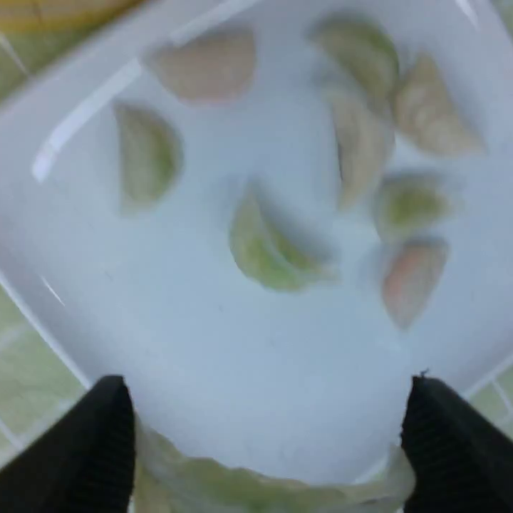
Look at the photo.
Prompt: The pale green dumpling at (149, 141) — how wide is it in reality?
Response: 2.5 centimeters

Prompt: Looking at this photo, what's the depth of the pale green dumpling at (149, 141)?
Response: 25.4 centimeters

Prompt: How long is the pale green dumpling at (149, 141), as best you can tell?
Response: 3.9 centimeters

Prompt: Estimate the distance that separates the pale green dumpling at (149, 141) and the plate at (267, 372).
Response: 11.4 centimeters

